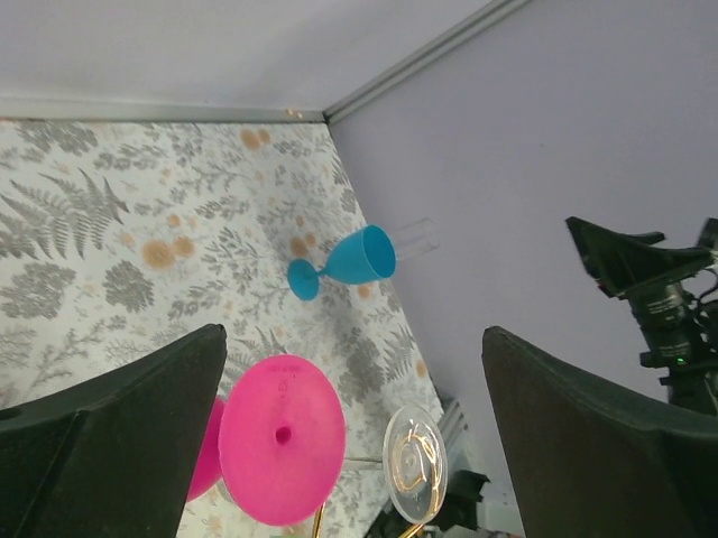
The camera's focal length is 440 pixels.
Tell me the distance from the viewpoint to the pink cup at column 283, row 434. Report lengths in centimeters.
roughly 21.0 cm
Work out how far left or right the pink cup at column 283, row 434 is from the claw. Report lengths in centimeters.
left: 3.4 cm
